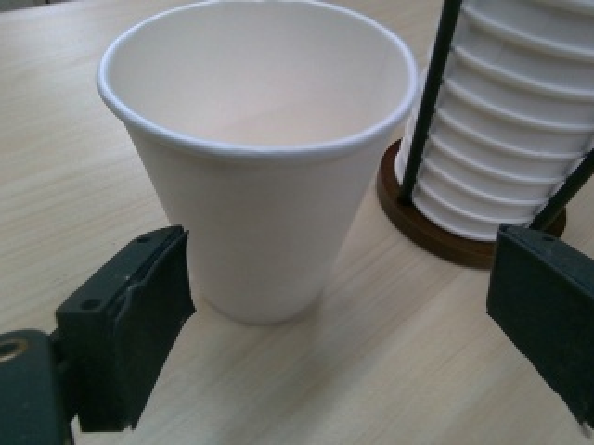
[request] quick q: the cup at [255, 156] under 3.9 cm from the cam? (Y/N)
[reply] N.
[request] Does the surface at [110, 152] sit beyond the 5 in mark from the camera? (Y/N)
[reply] Y.
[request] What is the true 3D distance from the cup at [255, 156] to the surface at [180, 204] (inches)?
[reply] Roughly 1.5 in.
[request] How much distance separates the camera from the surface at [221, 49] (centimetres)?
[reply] Roughly 14.5 cm.
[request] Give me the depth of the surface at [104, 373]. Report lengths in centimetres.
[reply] Roughly 6.6 cm.
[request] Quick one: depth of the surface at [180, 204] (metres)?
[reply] Roughly 0.118 m.
